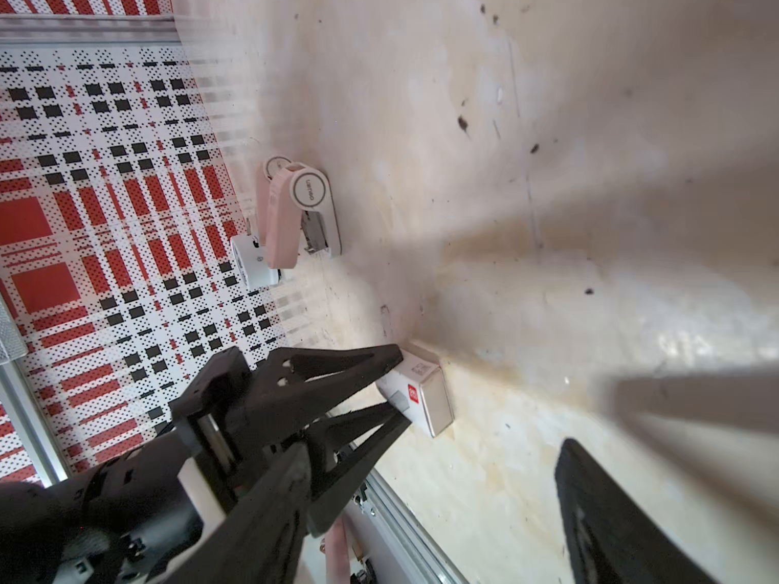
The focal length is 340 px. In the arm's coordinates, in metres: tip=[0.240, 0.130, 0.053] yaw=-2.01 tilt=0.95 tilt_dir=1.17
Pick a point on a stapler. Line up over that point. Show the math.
Stapler: at (299, 209)
Where the gripper would land: (539, 384)
Offset right in the image ≈ -0.178 m
Offset up in the image ≈ 0.012 m
Image right, in the arm's axes = (cos(yaw), sin(yaw)) = (cos(-2.01), sin(-2.01)) = (-0.425, -0.905)
Image up, in the arm's axes = (-sin(yaw), cos(yaw)) = (0.905, -0.425)
Move = offset right × image right + offset up × image up = -0.178 × (-0.425, -0.905) + 0.012 × (0.905, -0.425) = (0.087, 0.156) m
Goal = tip + move = (0.240, 0.130) + (0.087, 0.156) = (0.327, 0.286) m
Length of the move = √(0.087² + 0.156²) = 0.179 m
Lined up already (within 0.02 m)? 0.179 ≥ 0.02, so no
